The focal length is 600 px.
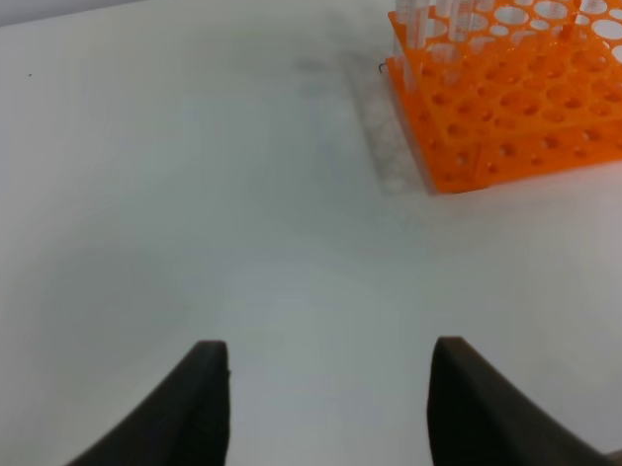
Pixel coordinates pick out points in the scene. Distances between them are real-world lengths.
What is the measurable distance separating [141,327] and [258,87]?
0.856 feet

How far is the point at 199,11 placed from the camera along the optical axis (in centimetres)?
63.8

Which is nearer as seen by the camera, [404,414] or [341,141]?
[404,414]

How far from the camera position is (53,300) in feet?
1.382

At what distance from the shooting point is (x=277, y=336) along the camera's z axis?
40.0cm

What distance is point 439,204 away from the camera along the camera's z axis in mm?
468

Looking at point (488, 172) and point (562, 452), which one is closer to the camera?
point (562, 452)

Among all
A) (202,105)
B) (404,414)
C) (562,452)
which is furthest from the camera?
(202,105)

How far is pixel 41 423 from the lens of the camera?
1.208ft

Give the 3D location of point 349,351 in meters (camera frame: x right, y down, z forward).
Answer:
(0.025, 0.078, 0.392)

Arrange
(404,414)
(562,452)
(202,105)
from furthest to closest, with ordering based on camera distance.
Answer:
(202,105)
(404,414)
(562,452)

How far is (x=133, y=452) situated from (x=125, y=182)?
0.433 meters

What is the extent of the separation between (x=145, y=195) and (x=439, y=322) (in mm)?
248

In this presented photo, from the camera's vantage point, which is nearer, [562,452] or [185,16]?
[562,452]

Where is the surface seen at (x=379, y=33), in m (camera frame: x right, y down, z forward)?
(0.069, -0.203, 0.612)

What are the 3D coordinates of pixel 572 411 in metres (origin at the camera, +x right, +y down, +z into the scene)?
(0.157, 0.108, 0.364)

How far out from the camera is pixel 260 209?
0.469 meters

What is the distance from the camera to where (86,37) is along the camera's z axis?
24.14 inches

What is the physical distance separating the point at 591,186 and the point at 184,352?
33.5 cm

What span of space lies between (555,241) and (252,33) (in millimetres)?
361

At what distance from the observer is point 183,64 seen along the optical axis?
58.3cm

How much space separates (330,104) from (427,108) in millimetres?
114

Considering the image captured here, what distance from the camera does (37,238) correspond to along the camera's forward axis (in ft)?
1.495
